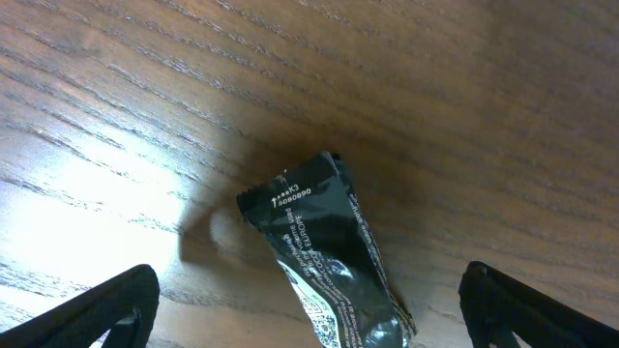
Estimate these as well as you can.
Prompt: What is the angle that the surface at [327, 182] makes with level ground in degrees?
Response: 39

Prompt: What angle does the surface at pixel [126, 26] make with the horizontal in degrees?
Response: 0

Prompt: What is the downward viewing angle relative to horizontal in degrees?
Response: 75

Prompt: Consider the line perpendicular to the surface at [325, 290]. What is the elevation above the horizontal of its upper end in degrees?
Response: 58

